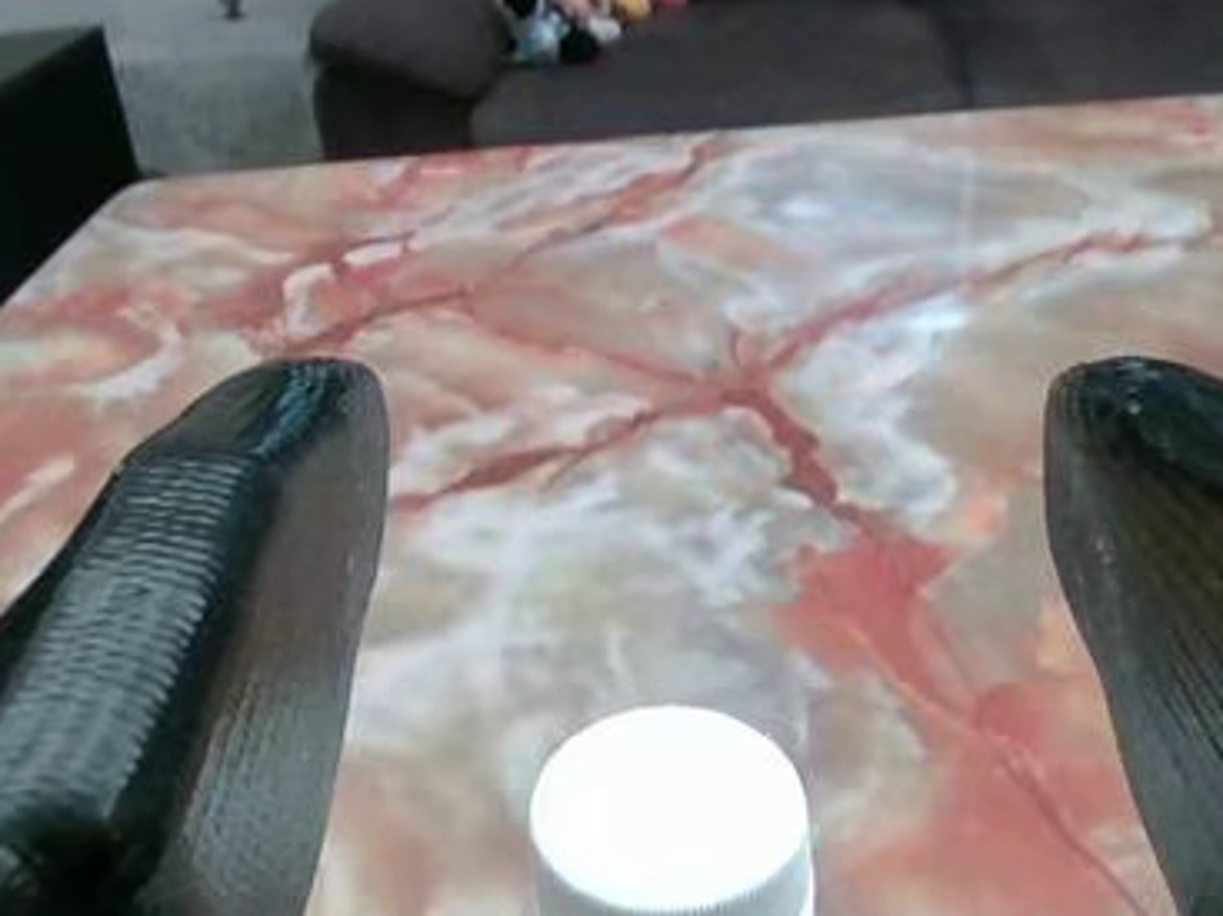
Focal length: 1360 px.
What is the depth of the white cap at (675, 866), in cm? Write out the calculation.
Actual size ~ 2.9 cm
Edge pixels: (534, 866), (811, 866)
Size in pixels = 811 - 534 = 277 px
Distance from the camera = focal length * actual size / size in pixels = 1360 * 2.9 / 277 = 14.2 cm
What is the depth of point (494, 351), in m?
0.544
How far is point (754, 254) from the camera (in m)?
0.606
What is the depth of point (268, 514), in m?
0.072
